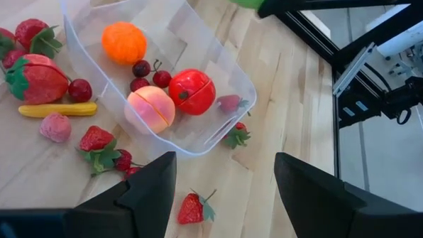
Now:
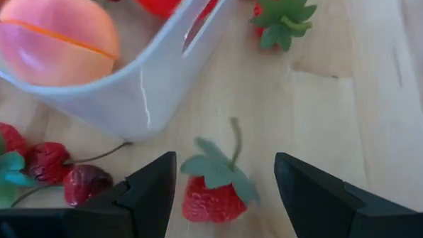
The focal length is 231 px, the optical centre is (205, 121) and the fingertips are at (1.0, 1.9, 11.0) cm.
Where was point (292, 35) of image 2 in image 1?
[237, 144]
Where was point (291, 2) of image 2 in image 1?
[243, 131]
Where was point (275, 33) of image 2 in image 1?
[231, 140]
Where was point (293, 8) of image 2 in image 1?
[242, 134]
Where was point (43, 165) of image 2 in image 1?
[122, 160]
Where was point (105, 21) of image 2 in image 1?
[174, 111]
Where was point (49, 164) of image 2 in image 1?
[125, 161]
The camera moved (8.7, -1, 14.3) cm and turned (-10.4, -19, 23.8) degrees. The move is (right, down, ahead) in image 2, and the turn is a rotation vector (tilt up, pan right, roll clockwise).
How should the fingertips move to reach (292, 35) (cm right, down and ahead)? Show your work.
In image 1: (237, 144)
Lens distortion: small
Corrected for the turn = (237, 144) rotated by (10.4, 19, -23.8) degrees = (319, 69)
Disparity in y = 69 - 35 = 34 px
Pixels from centre = 69 - 121 = -52 px
Depth = (focal length * move down - pixels from centre * move ahead) / disparity = (231 * (-1) - (-52) * 14.3) / 34 = (-231 - (-743.6)) / 34 = 512.6 / 34 = 15.1 cm
Right of the camera = (x - centre x) * depth / focal length = (292 - 205) * 15.1 / 231 = 5.7 cm
Down from the camera = (y - centre y) * depth / focal length = (35 - 121) * 15.1 / 231 = -5.6 cm
From the fingertips = (right, down, depth) - fingertips = (5.7, -5.6, 15.1) - (1.0, 1.9, 11.0) = (4.7, -7.5, 4.1) cm
Would closing now pinch that exact spot? no
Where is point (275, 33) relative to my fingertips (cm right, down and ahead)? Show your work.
In image 1: (231, 140)
Lens distortion: small
Corrected for the turn = (231, 140) rotated by (10.4, 19, -23.8) degrees = (310, 68)
Disparity in x = 310 - 275 = 35 px
Pixels from centre = 310 - 205 = 105 px
Depth = (focal length * move right - pixels from centre * move ahead) / disparity = (231 * 8.7 - 105 * 14.3) / 35 = (2009.7 - 1501.5) / 35 = 508.2 / 35 = 14.5 cm
Right of the camera = (x - centre x) * depth / focal length = (275 - 205) * 14.5 / 231 = 4.4 cm
Down from the camera = (y - centre y) * depth / focal length = (33 - 121) * 14.5 / 231 = -5.5 cm
From the fingertips = (right, down, depth) - fingertips = (4.4, -5.5, 14.5) - (1.0, 1.9, 11.0) = (3.4, -7.4, 3.5) cm
Would closing now pinch that exact spot? no
